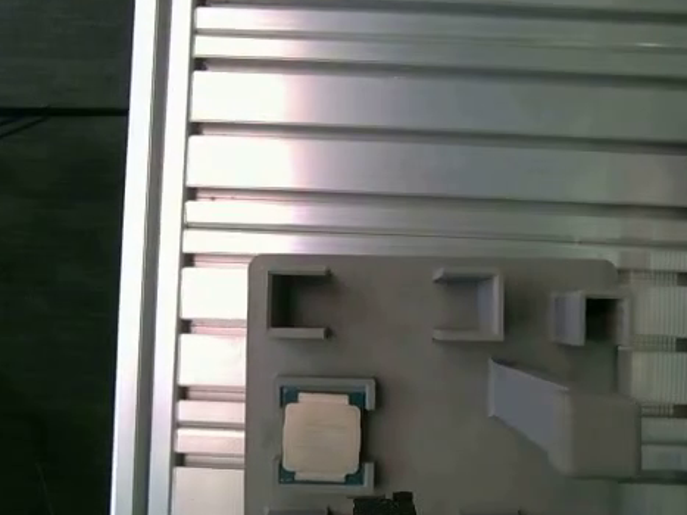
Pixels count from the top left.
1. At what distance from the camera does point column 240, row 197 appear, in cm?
35.8
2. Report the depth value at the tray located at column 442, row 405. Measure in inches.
13.3
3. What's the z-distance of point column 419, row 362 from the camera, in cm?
33.9
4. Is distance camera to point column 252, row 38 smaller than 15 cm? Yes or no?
No.
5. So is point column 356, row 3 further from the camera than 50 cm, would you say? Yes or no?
No.
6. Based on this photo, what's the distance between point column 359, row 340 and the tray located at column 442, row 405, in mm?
61
